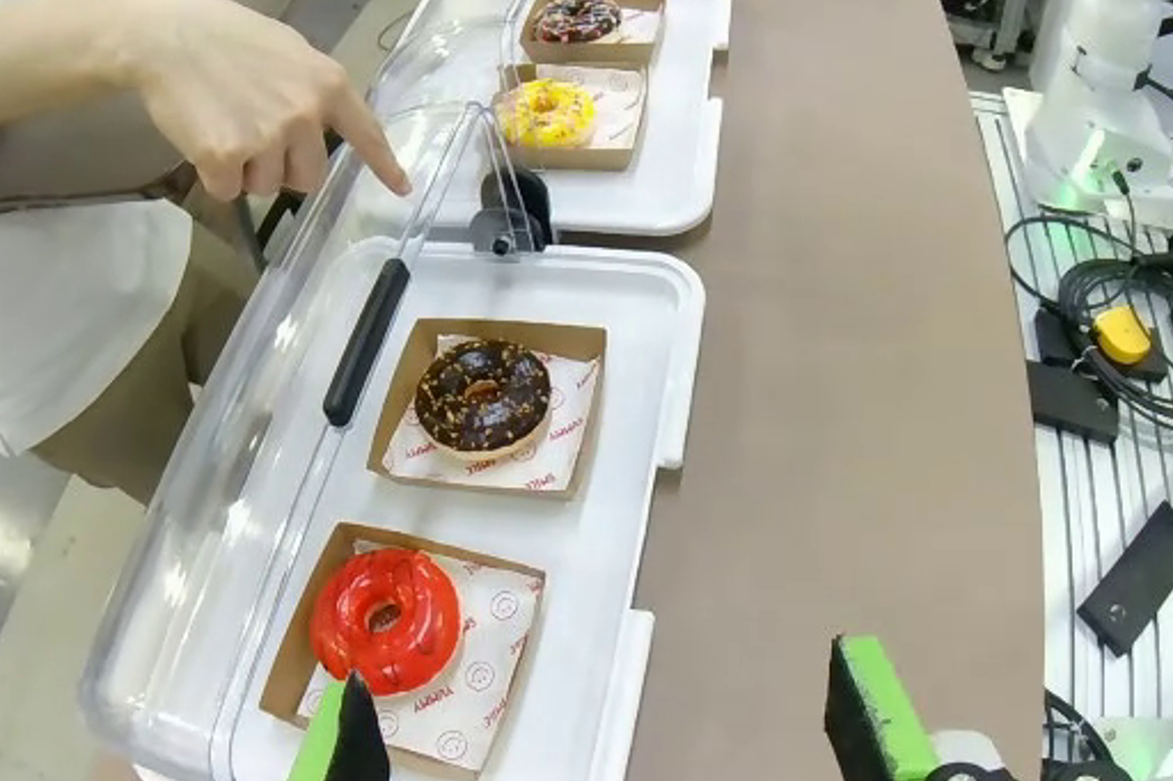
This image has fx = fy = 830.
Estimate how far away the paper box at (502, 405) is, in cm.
57.3
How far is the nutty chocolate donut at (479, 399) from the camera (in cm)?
56.2
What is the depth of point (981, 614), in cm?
45.4
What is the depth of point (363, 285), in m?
0.404
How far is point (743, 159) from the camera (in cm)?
69.5
